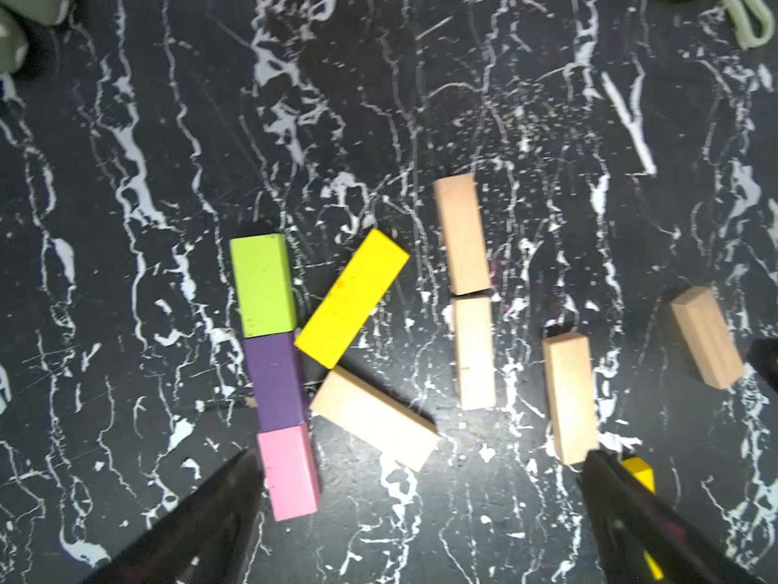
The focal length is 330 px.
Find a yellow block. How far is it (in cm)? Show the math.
Position in the image: (368, 275)
Opposite edges: (312, 357), (391, 241)
Size in the image = √((391 - 312)² + (357 - 241)²) = 140 px
Real size ≈ 9.0 cm
Depth = focal length · real size / size in the image = 330 · 9.0 / 140 = 21.2 cm
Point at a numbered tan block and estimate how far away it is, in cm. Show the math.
Position in the image: (696, 310)
Opposite edges: (687, 290), (729, 386)
Size in the image = √((729 - 687)² + (386 - 290)²) = 105 px
Real size ≈ 8.0 cm
Depth = focal length · real size / size in the image = 330 · 8.0 / 105 = 25.1 cm
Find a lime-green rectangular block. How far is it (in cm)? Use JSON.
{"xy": [260, 253], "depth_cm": 21.2}
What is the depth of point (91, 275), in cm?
21.5
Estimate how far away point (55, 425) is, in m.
0.219
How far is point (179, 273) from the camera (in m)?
0.221
